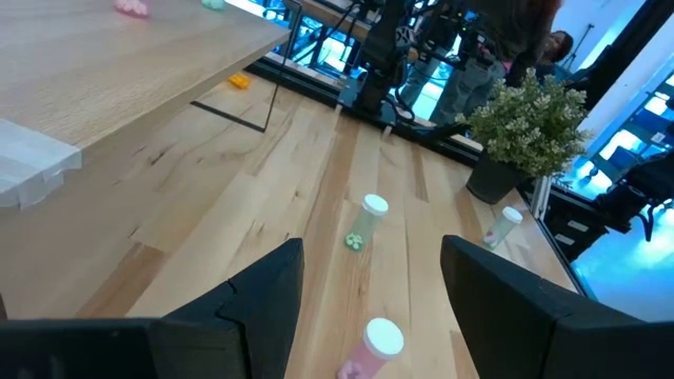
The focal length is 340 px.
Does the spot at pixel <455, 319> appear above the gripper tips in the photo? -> No.
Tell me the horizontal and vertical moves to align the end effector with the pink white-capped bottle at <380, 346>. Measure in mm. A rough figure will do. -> 15 mm to the right and 112 mm down.
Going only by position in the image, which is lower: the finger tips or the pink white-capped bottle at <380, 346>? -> The pink white-capped bottle at <380, 346>.
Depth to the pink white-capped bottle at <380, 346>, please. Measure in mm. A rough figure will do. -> 218 mm.
